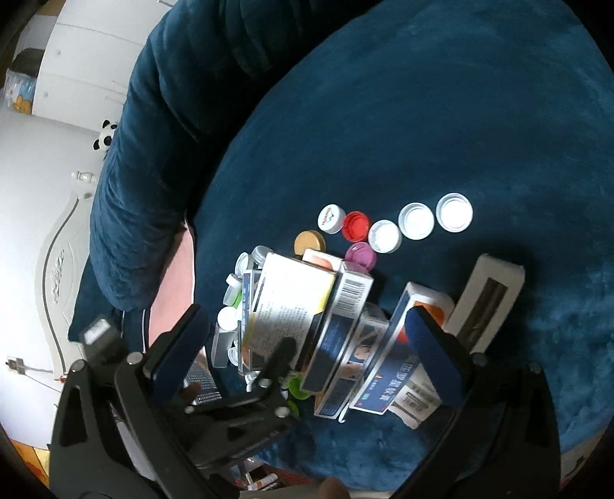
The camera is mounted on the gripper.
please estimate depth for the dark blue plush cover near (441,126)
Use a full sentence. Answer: The distance between the camera and the dark blue plush cover near (441,126) comes out to 7.4 inches.
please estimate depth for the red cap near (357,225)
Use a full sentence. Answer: The distance between the camera and the red cap near (357,225) comes out to 9.0 inches.
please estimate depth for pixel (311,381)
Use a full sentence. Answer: The distance between the camera and pixel (311,381) comes out to 7.6 inches.
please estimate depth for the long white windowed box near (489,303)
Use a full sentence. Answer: The distance between the camera and the long white windowed box near (489,303) comes out to 4.3 inches.
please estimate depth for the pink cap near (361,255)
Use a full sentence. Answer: The distance between the camera and the pink cap near (361,255) comes out to 8.7 inches.
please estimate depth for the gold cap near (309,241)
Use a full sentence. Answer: The distance between the camera and the gold cap near (309,241) comes out to 10.3 inches.
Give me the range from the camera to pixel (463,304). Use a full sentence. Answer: Pixel (463,304) is at a depth of 4.8 inches.
